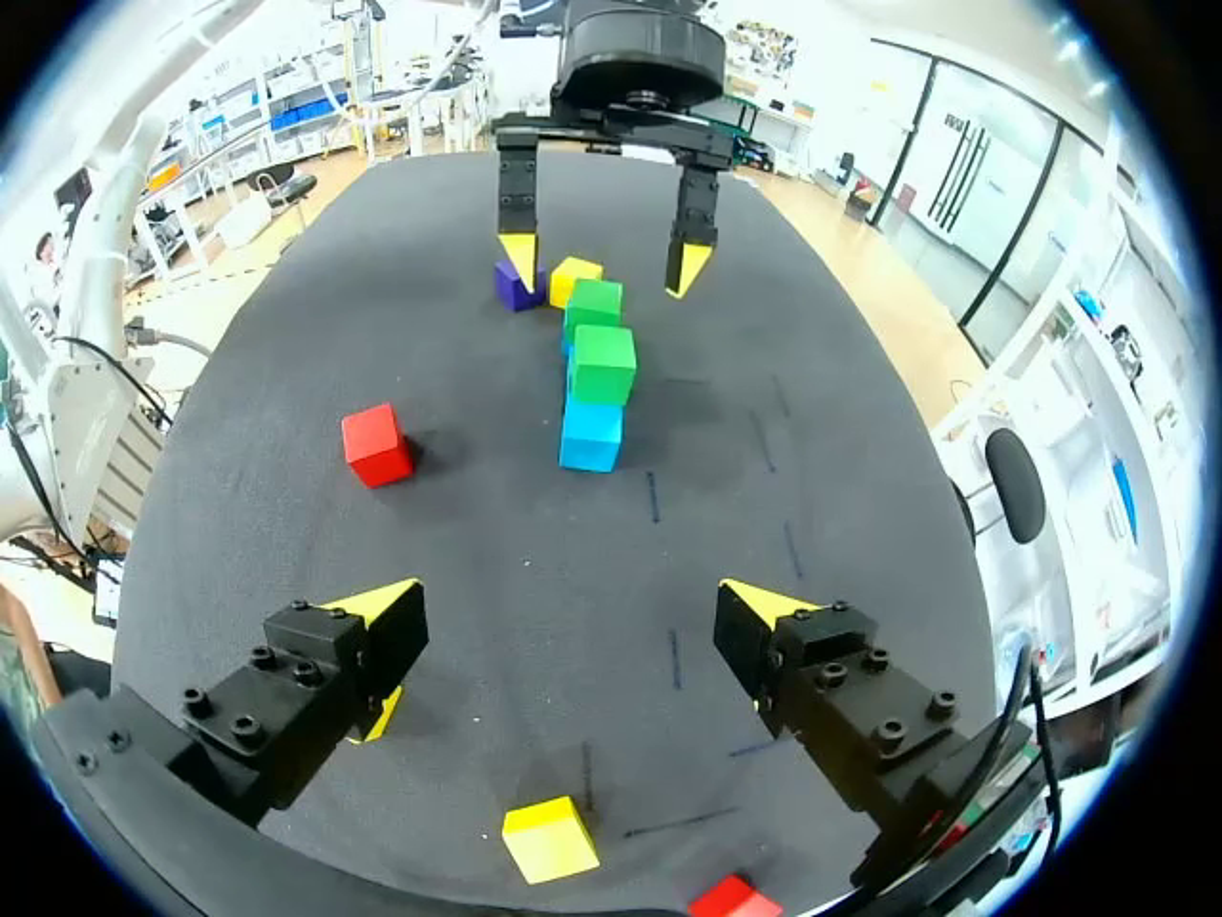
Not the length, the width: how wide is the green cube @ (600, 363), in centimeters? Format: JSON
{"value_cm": 3.1}
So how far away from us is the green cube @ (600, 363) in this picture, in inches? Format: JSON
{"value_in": 7.5}
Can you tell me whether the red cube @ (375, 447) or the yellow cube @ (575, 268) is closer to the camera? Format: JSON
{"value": "red cube"}
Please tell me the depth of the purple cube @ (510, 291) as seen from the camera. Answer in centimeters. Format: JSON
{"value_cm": 28.3}
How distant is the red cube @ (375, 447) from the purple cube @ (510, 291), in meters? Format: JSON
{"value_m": 0.160}
